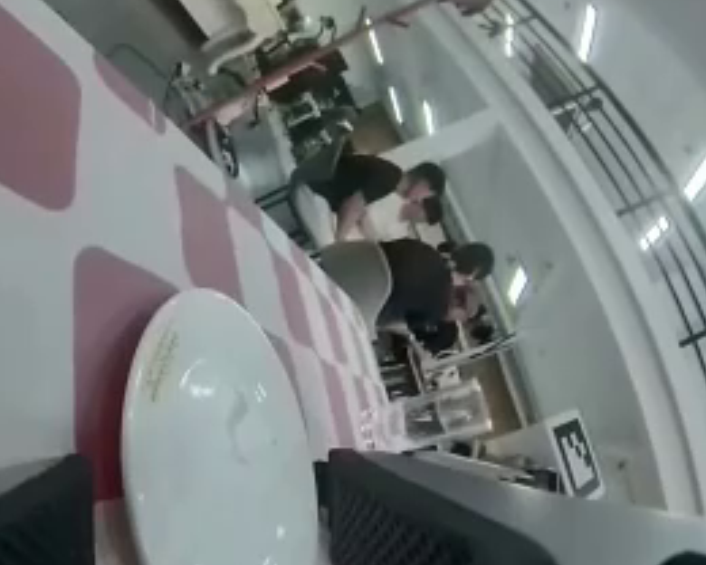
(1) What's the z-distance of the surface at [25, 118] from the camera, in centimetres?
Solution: Estimated at 10.3 cm.
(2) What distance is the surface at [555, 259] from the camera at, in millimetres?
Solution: Close to 4485 mm.
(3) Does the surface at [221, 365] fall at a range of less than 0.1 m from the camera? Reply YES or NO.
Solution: NO.
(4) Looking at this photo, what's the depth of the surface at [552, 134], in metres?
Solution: 4.067 m from the camera.
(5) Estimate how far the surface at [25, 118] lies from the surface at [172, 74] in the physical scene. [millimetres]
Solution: Just about 2709 mm.
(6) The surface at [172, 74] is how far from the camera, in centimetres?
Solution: 226.5 cm or so.
